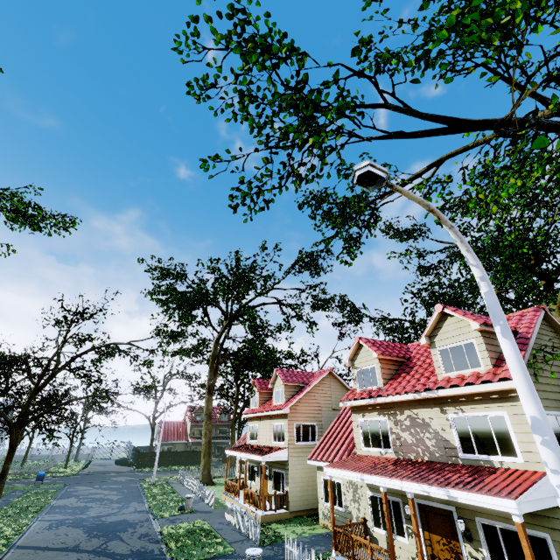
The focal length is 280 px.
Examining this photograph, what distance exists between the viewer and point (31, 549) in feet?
45.9

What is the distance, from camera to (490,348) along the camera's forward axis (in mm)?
9945

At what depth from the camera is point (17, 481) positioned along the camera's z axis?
32.7 m

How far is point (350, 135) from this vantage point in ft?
24.3

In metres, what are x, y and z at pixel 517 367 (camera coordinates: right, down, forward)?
(3.27, 1.21, 3.85)

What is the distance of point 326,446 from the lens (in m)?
17.6

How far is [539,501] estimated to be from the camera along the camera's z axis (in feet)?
23.6

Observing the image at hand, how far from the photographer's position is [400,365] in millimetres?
14562

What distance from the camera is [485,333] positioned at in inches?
402

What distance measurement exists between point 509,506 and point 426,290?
2269 cm

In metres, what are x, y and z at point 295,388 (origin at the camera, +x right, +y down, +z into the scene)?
(1.22, 8.59, 22.27)

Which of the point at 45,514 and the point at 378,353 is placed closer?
the point at 378,353

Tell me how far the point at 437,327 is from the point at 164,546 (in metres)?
17.2

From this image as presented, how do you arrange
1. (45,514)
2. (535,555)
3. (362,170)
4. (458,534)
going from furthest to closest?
(45,514) → (458,534) → (535,555) → (362,170)

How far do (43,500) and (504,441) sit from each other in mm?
33339

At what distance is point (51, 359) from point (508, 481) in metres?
22.9

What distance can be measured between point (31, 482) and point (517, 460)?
4636 centimetres

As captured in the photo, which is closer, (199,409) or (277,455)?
(277,455)

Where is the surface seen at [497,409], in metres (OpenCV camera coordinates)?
(7.13, 4.26, 9.18)

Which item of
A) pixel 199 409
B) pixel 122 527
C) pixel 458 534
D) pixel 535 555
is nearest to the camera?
pixel 535 555

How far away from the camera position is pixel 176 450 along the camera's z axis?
154 ft

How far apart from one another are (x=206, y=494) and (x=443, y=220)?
27007mm

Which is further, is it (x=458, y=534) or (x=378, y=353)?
(x=378, y=353)
